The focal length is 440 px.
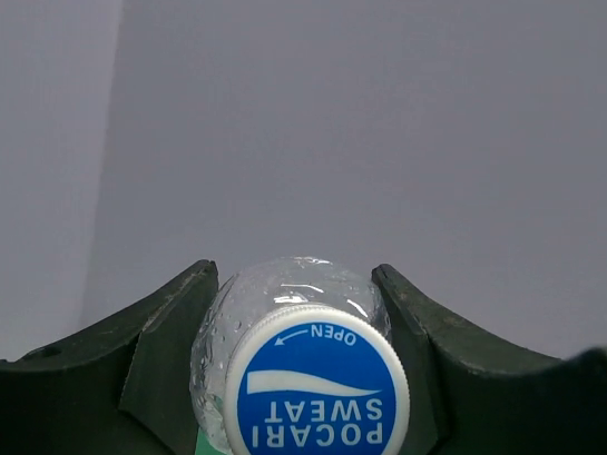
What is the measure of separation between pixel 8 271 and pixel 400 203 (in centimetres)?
51.7

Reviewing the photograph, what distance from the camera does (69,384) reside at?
0.056m

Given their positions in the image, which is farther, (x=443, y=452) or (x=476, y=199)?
(x=476, y=199)

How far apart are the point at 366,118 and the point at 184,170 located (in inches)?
10.93

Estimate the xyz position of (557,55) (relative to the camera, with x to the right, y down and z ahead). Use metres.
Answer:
(0.311, -0.212, 0.519)

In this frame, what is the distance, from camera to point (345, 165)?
61.9cm

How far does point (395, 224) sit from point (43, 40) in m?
0.491

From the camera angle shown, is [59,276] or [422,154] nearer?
[422,154]

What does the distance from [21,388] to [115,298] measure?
31.25 inches

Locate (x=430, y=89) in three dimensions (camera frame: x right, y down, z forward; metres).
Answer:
(0.163, -0.178, 0.553)

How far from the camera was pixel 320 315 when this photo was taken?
83 millimetres

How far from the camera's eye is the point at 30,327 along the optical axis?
63.4cm

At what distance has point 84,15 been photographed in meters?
0.488

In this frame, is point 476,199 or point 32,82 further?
point 476,199

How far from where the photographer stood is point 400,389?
82mm

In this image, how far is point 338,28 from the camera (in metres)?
0.529

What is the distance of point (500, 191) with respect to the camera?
616mm
